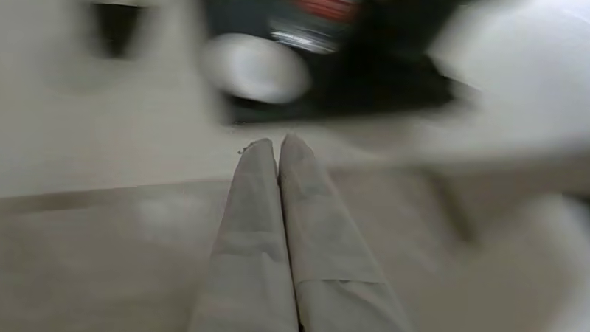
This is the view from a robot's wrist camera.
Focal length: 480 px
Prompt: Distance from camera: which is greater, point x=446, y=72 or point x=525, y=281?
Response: point x=446, y=72

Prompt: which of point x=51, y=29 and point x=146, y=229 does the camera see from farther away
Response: point x=51, y=29

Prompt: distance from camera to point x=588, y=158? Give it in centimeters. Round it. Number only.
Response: 75

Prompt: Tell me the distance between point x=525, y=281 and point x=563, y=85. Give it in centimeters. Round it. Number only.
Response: 36

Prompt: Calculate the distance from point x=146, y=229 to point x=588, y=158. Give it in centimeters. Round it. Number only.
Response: 64

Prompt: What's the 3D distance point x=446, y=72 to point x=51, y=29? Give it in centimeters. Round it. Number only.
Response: 55

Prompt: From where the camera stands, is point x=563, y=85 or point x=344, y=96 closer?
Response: point x=344, y=96

